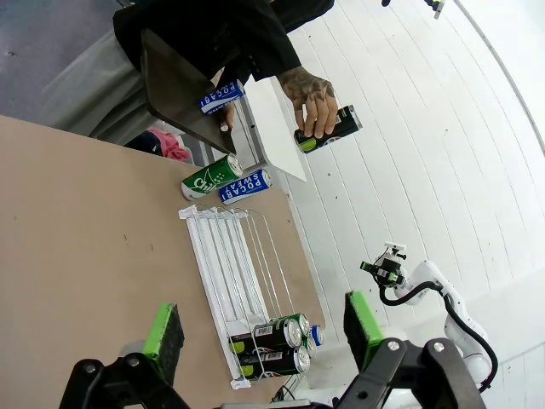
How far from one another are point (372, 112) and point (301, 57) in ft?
2.483

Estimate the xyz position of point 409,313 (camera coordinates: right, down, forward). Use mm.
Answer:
(934, 717, 1877)

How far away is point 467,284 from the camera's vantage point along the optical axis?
1.741 meters

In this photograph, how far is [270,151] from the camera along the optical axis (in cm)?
133.3

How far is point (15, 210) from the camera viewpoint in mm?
286

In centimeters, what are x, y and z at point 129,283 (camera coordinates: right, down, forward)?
(-21.5, 11.3, 42.5)

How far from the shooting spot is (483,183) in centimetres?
175.1

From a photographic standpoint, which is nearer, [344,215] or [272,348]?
[272,348]

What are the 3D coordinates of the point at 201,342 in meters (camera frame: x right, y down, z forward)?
(-0.128, 0.245, 0.519)

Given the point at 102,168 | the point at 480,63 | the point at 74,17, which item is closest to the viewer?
the point at 102,168

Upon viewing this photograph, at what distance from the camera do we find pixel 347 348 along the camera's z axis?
6.633 feet

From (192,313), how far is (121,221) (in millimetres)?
208

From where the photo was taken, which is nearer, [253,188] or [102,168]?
[102,168]

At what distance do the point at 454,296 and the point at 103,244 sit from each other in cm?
104.7

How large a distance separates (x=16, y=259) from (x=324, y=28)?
2633 mm

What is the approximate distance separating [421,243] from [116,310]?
76.40 inches

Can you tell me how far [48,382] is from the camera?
0.246 meters

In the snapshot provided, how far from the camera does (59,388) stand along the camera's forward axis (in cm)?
25.5

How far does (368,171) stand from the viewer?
2.058 metres

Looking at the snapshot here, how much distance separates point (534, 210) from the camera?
1.587m

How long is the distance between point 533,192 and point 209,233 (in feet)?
7.159

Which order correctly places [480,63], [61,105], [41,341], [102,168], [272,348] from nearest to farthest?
[41,341] < [102,168] < [272,348] < [61,105] < [480,63]

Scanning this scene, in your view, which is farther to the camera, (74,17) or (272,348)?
(74,17)
